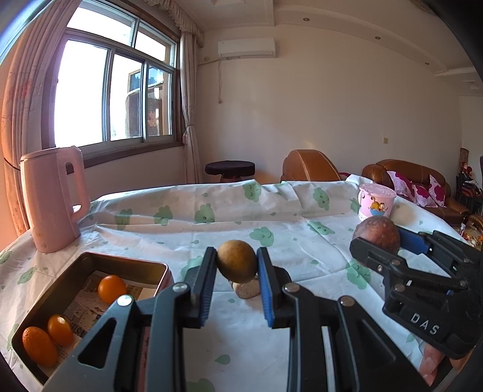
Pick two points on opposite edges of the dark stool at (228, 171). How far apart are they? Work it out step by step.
Physical size: about 57.9 cm
Edges: (205, 171), (255, 171)
Size in the image = 255 - 205 = 50 px
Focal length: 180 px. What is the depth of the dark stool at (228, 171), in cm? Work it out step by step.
Distance from the camera = focal length * physical size / size in the image = 180 * 57.9 / 50 = 208.4 cm
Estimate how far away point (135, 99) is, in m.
1.396
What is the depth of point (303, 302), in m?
0.067
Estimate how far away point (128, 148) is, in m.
1.328
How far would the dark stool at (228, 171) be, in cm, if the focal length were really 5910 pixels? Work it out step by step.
Distance from the camera = focal length * physical size / size in the image = 5910 * 57.9 / 50 = 6843.8 cm
